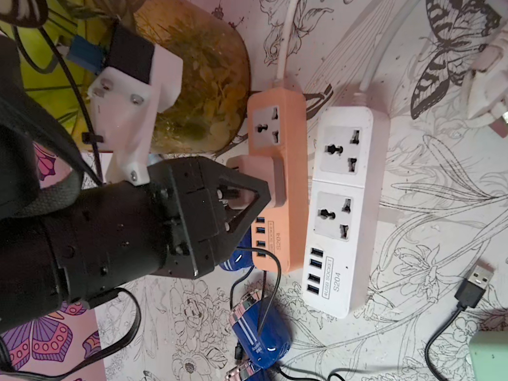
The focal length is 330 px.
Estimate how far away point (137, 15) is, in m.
0.270
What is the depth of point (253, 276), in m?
0.378
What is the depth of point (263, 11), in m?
0.338
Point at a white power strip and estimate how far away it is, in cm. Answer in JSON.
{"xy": [353, 135], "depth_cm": 25.2}
